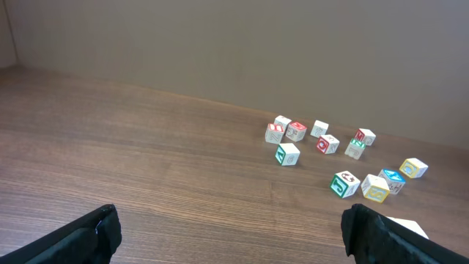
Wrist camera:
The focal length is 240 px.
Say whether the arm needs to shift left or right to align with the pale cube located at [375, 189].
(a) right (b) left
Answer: (a)
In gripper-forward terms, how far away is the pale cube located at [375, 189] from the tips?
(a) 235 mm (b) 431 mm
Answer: (a)
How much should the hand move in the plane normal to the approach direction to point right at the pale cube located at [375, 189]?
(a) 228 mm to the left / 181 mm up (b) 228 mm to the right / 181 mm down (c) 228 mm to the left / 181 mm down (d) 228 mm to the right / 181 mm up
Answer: (b)
